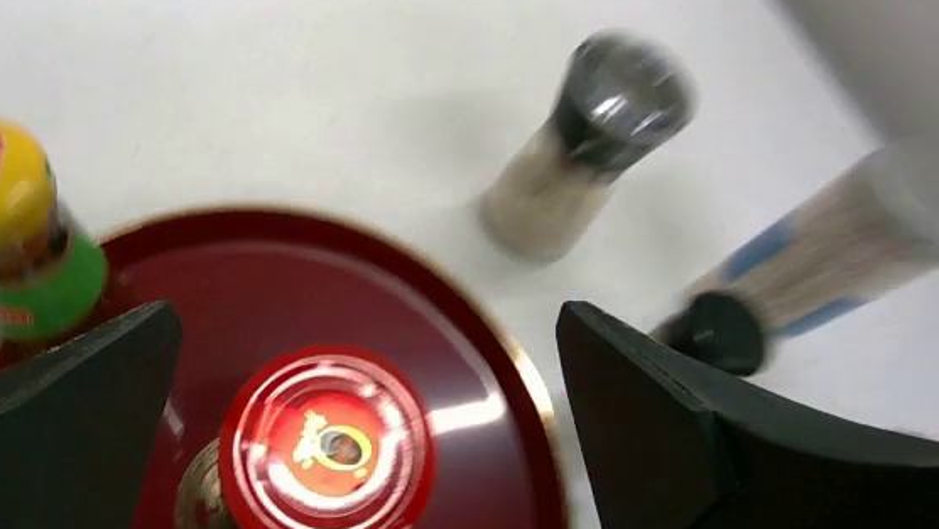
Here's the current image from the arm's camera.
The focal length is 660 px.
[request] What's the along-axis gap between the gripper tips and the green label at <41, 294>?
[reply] 0.026 m
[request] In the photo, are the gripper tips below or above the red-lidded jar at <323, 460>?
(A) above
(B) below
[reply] A
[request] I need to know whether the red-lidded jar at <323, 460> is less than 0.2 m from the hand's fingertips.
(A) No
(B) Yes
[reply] B
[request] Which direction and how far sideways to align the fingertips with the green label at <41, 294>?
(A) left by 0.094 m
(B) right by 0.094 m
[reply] A
